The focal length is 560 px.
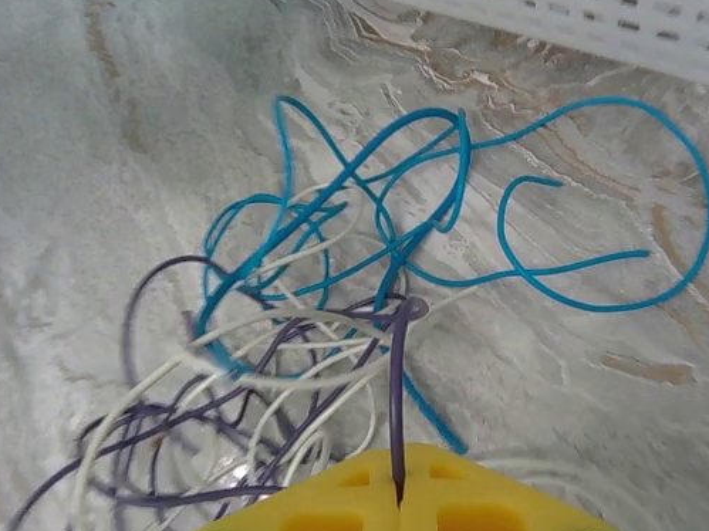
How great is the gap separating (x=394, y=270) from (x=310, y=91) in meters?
0.090

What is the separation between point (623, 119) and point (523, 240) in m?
0.051

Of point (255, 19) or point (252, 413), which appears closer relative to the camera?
point (252, 413)

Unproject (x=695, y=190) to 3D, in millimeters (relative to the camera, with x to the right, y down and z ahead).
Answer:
(102, -22, 159)

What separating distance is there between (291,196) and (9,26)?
238mm

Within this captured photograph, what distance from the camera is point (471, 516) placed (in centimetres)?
7.1

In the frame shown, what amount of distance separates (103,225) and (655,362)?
0.737ft

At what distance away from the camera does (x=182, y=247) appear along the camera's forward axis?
0.752 feet

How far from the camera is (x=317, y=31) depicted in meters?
0.238

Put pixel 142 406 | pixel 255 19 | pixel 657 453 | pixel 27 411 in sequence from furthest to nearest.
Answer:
pixel 255 19 → pixel 27 411 → pixel 142 406 → pixel 657 453

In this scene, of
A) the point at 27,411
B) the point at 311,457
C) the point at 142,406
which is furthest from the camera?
the point at 27,411

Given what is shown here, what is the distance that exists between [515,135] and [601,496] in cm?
11.5

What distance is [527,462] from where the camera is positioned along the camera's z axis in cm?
15.5

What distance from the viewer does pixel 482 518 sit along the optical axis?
7.1 centimetres

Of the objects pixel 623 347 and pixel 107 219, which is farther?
pixel 107 219

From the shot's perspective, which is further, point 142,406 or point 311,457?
point 142,406

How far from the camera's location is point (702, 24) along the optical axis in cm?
12.8

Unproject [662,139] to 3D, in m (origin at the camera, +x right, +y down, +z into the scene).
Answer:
(0.097, -0.040, 0.167)

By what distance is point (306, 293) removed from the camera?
0.199 m

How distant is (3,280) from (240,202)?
0.418ft

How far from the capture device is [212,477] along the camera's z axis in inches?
7.57

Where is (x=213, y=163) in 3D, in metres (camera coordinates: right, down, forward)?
(-0.059, -0.043, 0.237)

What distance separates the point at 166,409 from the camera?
20.7 centimetres
